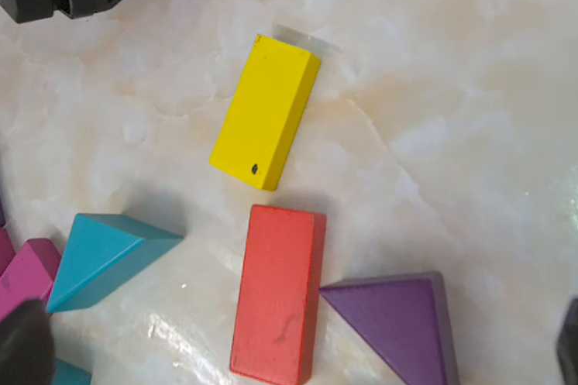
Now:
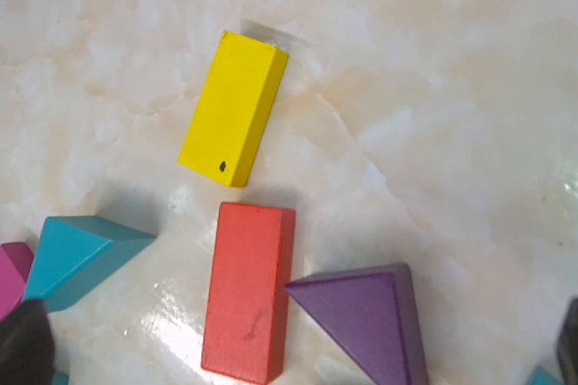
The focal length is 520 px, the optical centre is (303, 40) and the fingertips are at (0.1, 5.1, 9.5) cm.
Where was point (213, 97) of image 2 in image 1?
[245, 100]
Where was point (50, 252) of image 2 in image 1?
[79, 249]
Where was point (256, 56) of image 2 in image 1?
[290, 61]
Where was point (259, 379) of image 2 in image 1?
[288, 383]
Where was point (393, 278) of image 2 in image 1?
[429, 285]
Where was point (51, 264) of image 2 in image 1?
[80, 261]
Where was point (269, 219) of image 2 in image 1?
[300, 223]
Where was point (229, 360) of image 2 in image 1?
[259, 363]
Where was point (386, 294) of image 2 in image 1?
[422, 302]
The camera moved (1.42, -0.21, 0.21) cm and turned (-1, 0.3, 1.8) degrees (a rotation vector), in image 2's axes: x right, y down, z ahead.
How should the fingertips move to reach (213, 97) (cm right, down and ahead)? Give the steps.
Match in image 1: (245, 100)
Lens distortion: small
With the camera's turn undone = (245, 100) rotated by (1, -0.3, -1.8) degrees = (244, 93)
Parallax in x = 244 - 213 = 31 px
Pixels from centre = 244 - 303 = -59 px
Depth = (focal length × move right - pixels from centre × move ahead) / parallax = (520 × 1.42 - (-59) × 0.21) / 31 = (738.4 - (-12.39)) / 31 = 750.79 / 31 = 24.2 cm
Right of the camera ≈ -4.2 cm
Down from the camera ≈ 2.5 cm
Offset = (right, down, depth) - fingertips = (-4.2, 2.5, 24.2) - (0.1, 5.1, 9.5) = (-4.3, -2.6, 14.7) cm
Between the fingers? no
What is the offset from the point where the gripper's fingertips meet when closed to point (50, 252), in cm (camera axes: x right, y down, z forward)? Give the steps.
Match in image 1: (79, 249)
Lens distortion: small
With the camera's turn undone = (79, 249) rotated by (1, -0.3, -1.8) degrees = (84, 246)
Parallax in x = 84 - 50 = 34 px
Pixels from centre = 84 - 303 = -219 px
Depth = (focal length × move right - pixels from centre × move ahead) / parallax = (520 × 1.42 - (-219) × 0.21) / 34 = (738.4 - (-45.99)) / 34 = 784.39 / 34 = 23.1 cm
Right of the camera ≈ -11.2 cm
Down from the camera ≈ 8.8 cm
Offset = (right, down, depth) - fingertips = (-11.2, 8.8, 23.1) - (0.1, 5.1, 9.5) = (-11.3, 3.7, 13.6) cm
Between the fingers? no
